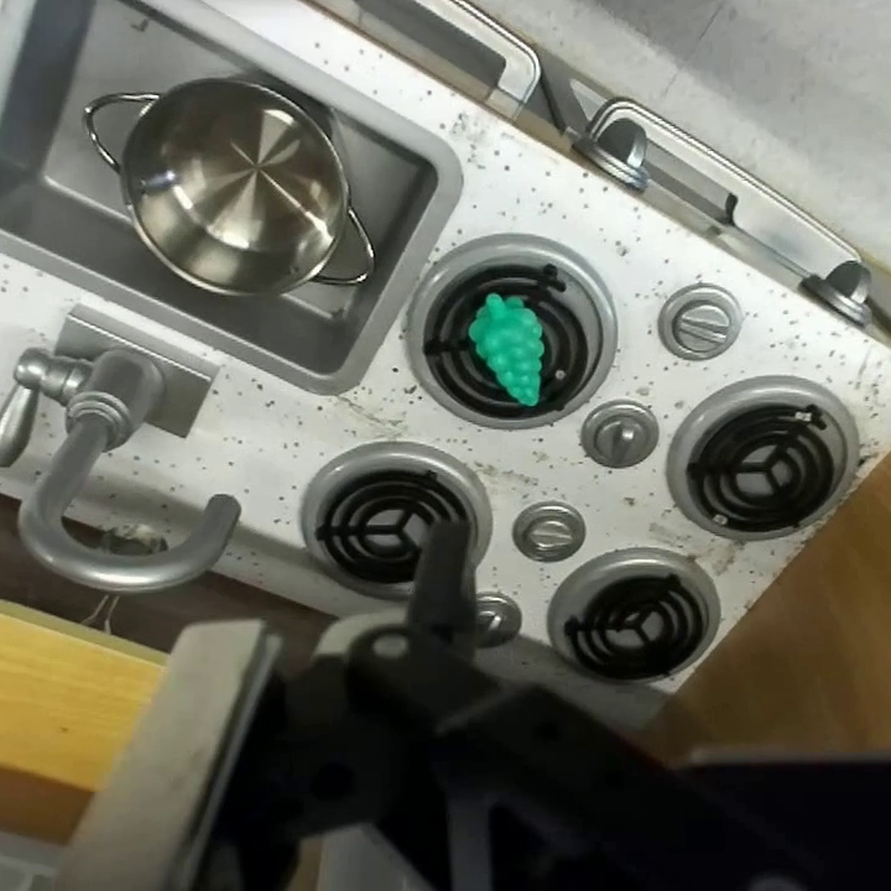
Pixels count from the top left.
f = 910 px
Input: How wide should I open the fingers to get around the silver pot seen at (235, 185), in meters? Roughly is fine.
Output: It's about 0.13 metres across.
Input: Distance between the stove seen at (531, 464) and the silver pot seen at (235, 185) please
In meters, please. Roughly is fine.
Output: It comes to 0.26 metres.
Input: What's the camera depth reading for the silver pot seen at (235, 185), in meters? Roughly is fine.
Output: I'd estimate 0.56 metres.
